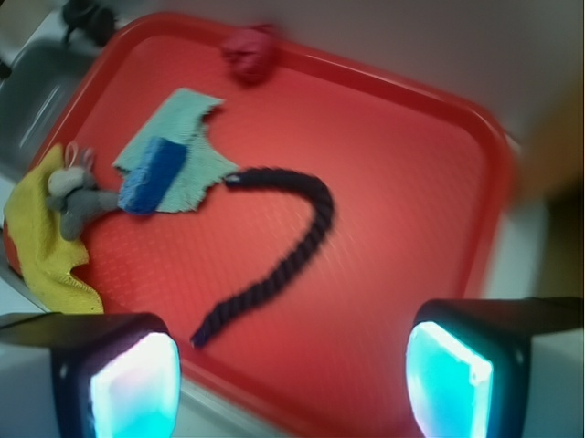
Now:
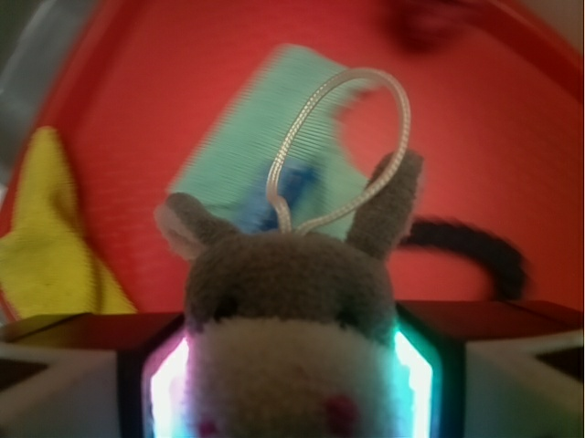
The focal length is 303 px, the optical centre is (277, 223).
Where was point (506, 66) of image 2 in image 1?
[305, 86]
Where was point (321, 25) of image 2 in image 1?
[198, 78]
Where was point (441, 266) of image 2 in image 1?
[268, 200]
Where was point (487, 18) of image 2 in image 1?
[288, 62]
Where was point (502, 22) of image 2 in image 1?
[297, 62]
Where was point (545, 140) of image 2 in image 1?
[334, 122]
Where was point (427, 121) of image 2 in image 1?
[256, 120]
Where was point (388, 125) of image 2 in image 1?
[233, 124]
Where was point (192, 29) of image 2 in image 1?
[130, 85]
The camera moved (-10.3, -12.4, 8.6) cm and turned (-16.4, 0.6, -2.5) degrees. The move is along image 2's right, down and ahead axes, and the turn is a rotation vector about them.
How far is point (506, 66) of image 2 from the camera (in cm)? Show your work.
Same point in image 1: (305, 86)
Lens distortion: too large to triangulate
Depth by eye ~ 16.5 cm
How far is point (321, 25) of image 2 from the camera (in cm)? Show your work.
Same point in image 1: (198, 78)
Lens distortion: too large to triangulate
Depth by eye ~ 16.8 cm
